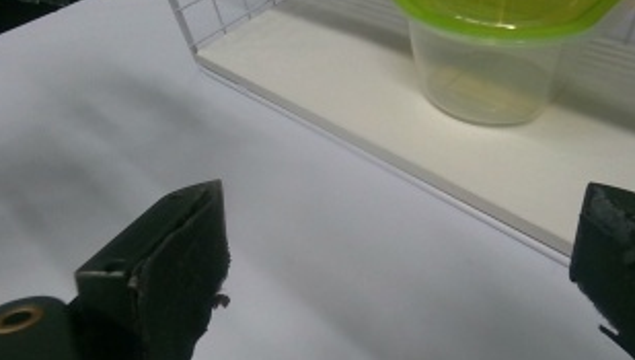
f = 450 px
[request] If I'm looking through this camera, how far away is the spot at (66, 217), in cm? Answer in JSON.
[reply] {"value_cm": 25.4}
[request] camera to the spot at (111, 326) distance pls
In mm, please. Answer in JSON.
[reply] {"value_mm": 66}
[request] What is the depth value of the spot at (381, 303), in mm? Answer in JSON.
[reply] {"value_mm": 187}
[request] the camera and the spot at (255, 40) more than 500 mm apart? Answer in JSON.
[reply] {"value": false}
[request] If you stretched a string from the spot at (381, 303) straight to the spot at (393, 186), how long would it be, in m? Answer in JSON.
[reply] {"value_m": 0.067}
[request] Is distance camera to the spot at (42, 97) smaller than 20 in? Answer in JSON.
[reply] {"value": true}
